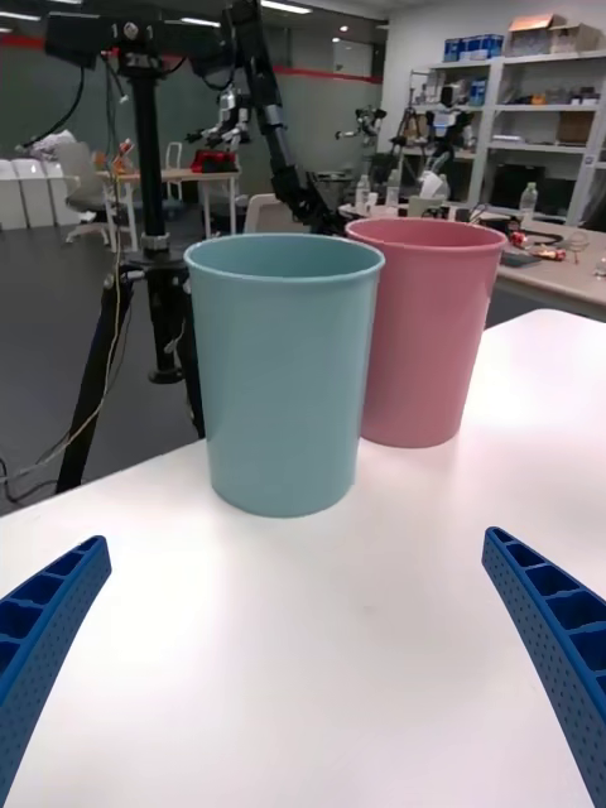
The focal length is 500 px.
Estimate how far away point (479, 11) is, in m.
6.417
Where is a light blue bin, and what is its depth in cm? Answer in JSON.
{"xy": [284, 373], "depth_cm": 37.6}
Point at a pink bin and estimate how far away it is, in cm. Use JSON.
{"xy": [423, 330], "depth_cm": 48.2}
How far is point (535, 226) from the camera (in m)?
2.366
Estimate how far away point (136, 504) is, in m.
0.467
